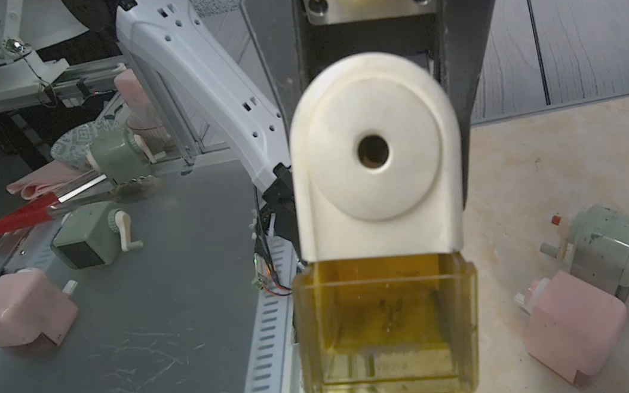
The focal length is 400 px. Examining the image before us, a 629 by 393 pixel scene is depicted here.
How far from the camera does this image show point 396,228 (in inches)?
4.28

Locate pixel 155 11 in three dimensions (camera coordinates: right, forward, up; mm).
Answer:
(-130, 379, 145)

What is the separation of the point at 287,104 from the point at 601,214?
352mm

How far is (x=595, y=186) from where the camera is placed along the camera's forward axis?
1.534ft

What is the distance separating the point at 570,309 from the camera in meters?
0.30

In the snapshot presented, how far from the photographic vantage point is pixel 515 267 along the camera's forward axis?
42.2 cm

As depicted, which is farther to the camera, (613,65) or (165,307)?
(613,65)

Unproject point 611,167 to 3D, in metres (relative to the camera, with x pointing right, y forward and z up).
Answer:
(0.403, 0.480, 0.037)

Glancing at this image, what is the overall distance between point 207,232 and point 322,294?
516 millimetres

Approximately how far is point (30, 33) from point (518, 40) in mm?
1126

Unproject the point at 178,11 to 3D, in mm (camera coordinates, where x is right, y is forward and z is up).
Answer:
(-114, 387, 150)

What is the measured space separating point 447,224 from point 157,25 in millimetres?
349

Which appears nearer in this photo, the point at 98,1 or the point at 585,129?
the point at 98,1

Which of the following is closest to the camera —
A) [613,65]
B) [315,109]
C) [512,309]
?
[315,109]

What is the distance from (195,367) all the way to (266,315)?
8.7 cm

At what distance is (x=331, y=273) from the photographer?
0.404 feet

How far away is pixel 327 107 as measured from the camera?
10.5 cm

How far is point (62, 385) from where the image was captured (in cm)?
50.0

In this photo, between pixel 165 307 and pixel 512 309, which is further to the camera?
pixel 165 307

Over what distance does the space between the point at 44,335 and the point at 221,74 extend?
36.6 centimetres

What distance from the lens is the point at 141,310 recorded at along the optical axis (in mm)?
544

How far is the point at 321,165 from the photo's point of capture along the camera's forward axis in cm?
10.8

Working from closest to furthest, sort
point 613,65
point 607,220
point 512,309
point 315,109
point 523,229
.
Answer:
1. point 315,109
2. point 607,220
3. point 512,309
4. point 523,229
5. point 613,65
